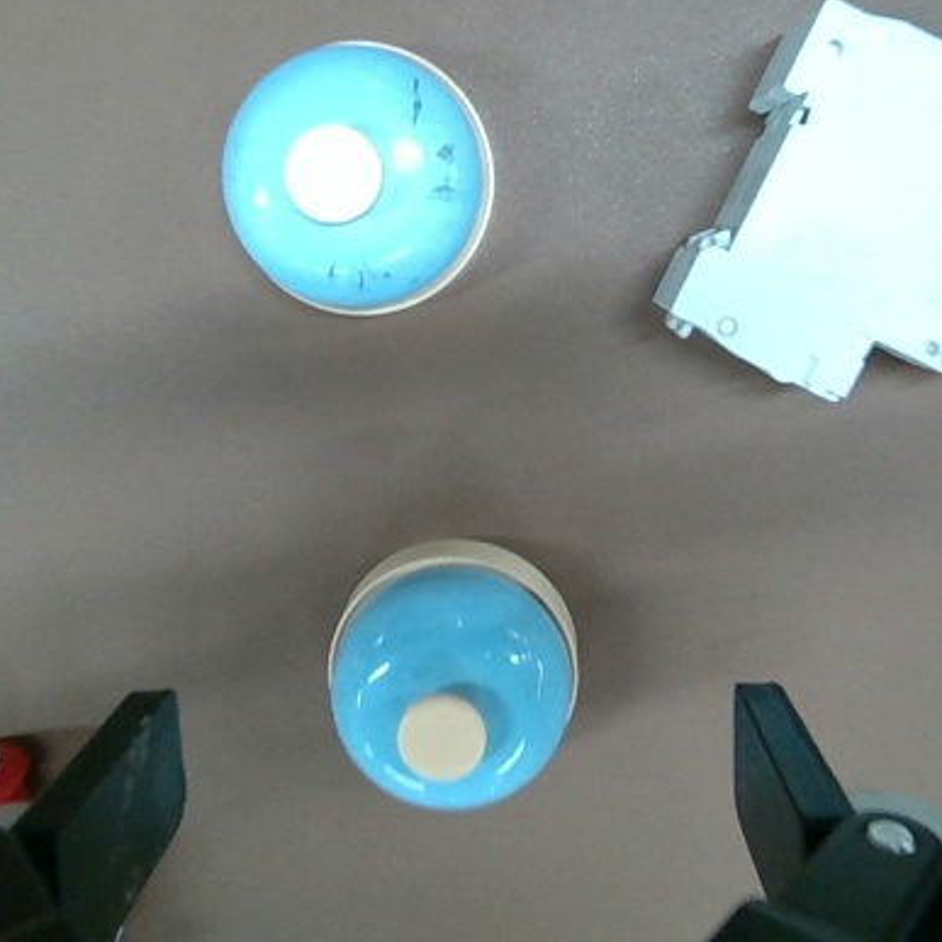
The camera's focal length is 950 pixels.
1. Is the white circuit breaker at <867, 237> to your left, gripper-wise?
no
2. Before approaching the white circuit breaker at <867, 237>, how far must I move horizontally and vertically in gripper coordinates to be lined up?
Move 0.085 meters right and 0.081 meters up.
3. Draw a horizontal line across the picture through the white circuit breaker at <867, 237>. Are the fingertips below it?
Yes.
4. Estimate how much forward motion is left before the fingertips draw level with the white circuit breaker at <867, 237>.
About 0.043 meters, forward only.
